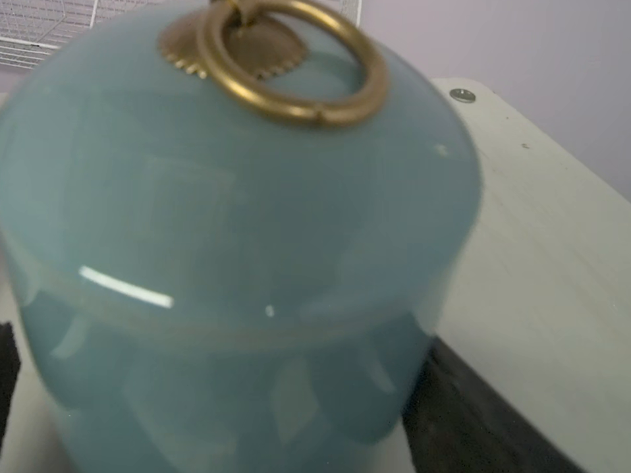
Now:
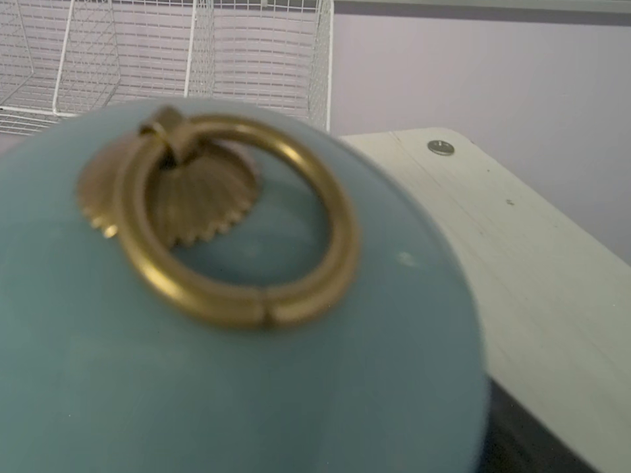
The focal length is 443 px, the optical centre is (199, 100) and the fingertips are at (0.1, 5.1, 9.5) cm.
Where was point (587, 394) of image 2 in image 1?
[573, 297]
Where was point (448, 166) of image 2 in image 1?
[467, 111]
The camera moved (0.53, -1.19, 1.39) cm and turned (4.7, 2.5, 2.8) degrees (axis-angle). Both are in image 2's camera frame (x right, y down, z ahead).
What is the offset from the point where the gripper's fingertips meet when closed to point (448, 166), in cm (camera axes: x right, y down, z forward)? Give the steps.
Match in image 1: (467, 111)
Lens distortion: small, but non-square pixels can throw off triangulation
Estimated depth: about 20.9 cm
Right of the camera: about 11.7 cm
Down from the camera: about 2.9 cm
From the fingertips = (right, down, depth) - fingertips = (11.7, 2.9, 20.9) - (0.1, 5.1, 9.5) = (11.6, -2.2, 11.4) cm
Between the fingers? no
